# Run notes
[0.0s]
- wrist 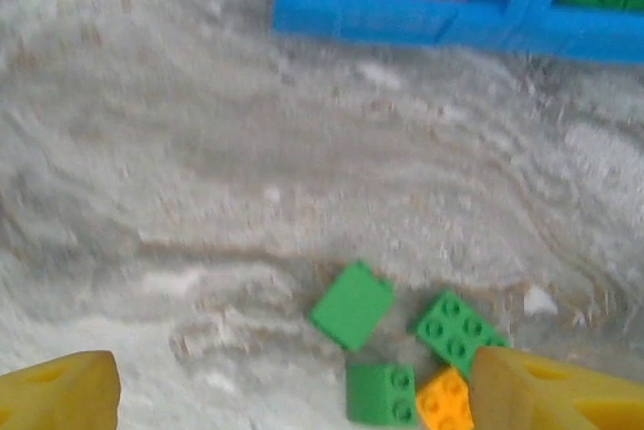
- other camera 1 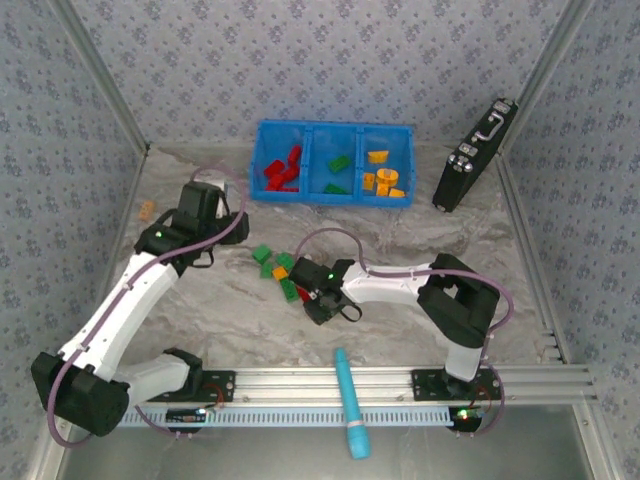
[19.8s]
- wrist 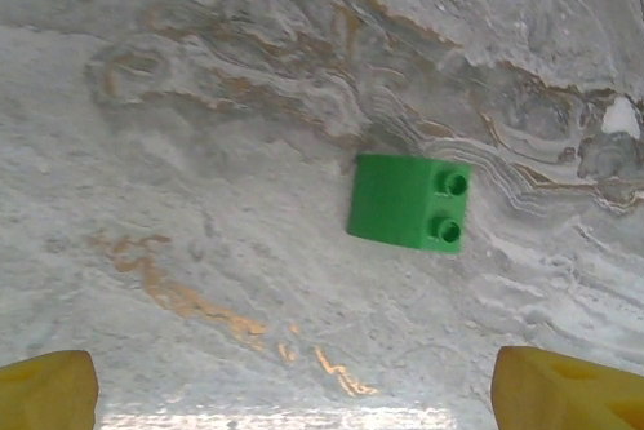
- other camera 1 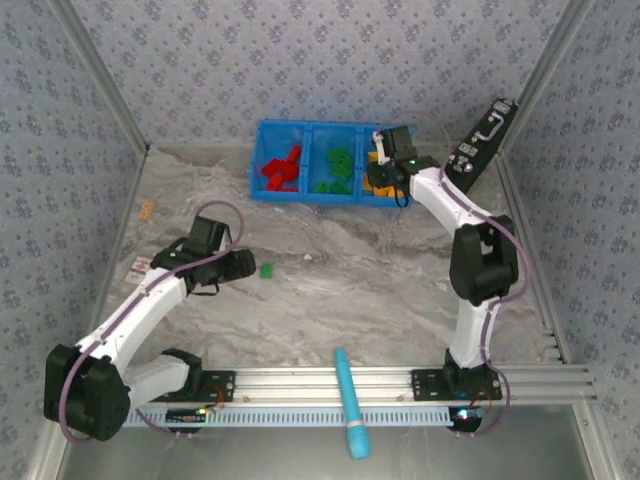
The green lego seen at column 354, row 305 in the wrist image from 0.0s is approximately 33 mm in width.
